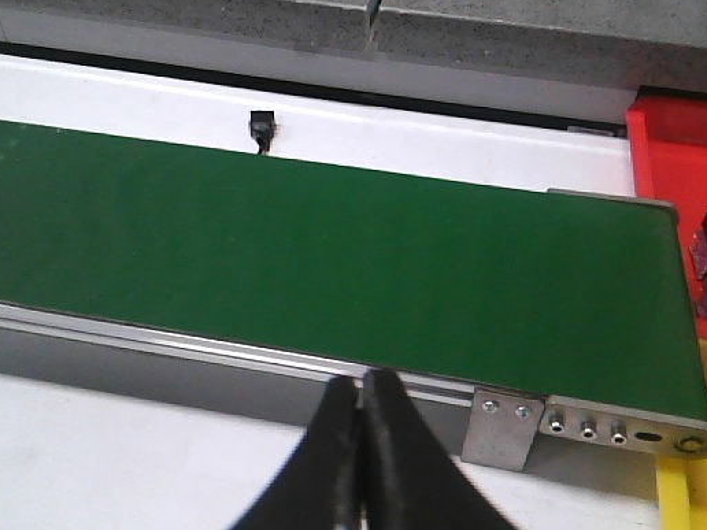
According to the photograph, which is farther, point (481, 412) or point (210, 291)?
point (210, 291)

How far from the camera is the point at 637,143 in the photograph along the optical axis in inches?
20.43

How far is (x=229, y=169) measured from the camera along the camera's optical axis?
1.414ft

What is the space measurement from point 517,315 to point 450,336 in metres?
0.04

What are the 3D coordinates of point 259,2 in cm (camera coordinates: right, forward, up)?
(-7.7, 54.7, 21.5)

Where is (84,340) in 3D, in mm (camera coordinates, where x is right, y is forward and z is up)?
(-142, 362, -40)

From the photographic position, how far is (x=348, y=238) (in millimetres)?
389

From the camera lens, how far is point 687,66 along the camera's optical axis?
1.673ft

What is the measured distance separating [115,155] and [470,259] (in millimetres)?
239

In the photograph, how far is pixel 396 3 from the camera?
0.54 metres

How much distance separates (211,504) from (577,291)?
0.22 metres

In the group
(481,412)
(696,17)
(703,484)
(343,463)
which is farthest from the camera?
(696,17)

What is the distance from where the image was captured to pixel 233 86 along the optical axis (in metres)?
0.62

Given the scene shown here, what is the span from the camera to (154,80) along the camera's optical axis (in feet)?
2.07

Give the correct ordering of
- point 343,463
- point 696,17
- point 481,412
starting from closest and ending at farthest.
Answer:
point 343,463 < point 481,412 < point 696,17

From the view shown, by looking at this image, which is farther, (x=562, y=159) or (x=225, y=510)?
(x=562, y=159)

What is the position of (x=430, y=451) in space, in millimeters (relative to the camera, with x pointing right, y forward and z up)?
(10, 87, -24)

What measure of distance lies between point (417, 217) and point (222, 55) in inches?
12.11

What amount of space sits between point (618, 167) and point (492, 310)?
25.9 cm

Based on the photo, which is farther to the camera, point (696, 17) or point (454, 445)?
point (696, 17)

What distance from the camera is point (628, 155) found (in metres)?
0.56

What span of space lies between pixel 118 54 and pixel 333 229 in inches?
14.45

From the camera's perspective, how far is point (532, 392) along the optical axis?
1.057 feet
